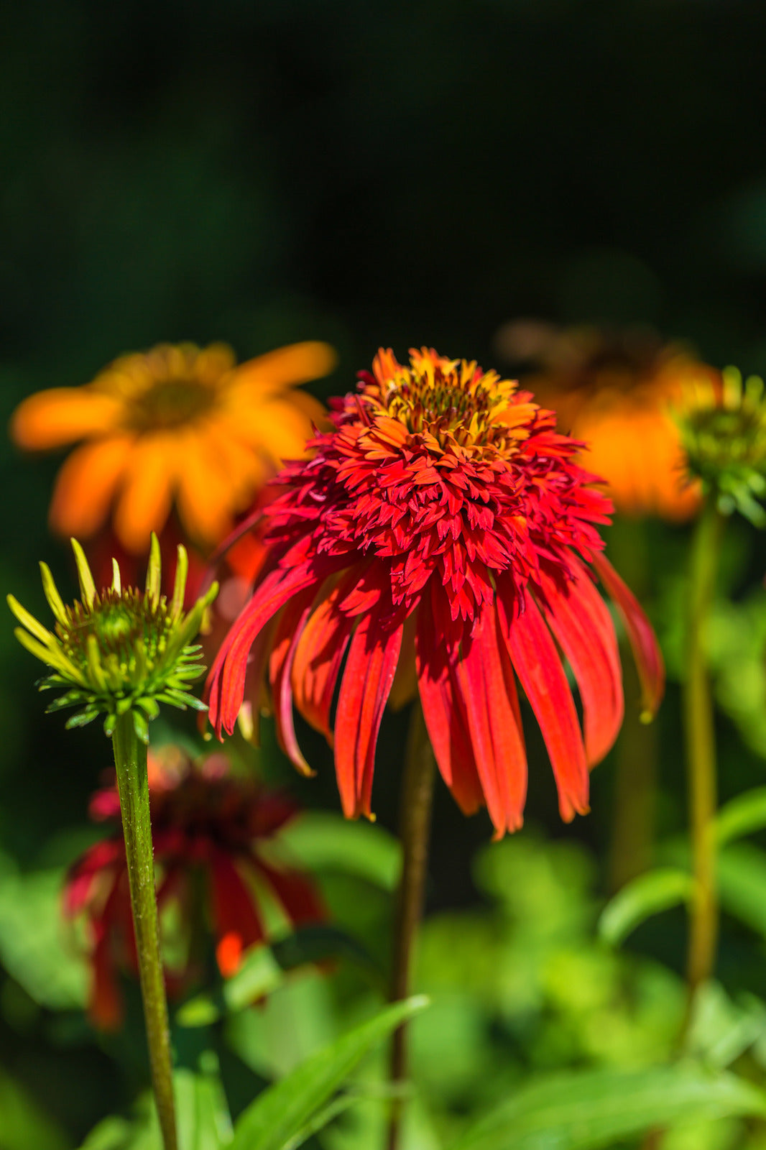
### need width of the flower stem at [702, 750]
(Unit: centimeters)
0.4 centimeters.

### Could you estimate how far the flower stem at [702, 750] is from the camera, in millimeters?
300 millimeters.

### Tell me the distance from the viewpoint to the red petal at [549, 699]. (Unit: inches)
9.8 inches.

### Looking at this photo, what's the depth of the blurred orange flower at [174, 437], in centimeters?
40.7 centimeters.

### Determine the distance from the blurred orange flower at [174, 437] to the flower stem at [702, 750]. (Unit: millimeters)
170 millimeters.

